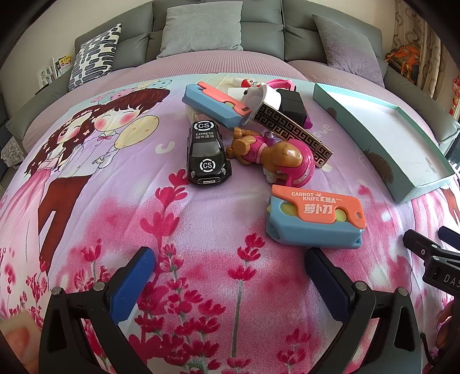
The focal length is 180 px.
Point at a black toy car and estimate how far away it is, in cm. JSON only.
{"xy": [208, 165], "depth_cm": 12.8}
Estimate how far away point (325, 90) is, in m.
0.234
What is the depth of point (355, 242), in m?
0.092
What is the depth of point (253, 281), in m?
0.093
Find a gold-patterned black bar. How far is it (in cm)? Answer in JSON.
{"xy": [267, 116], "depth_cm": 13.9}
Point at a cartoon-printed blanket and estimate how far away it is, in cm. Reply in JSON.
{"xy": [230, 300], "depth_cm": 8.6}
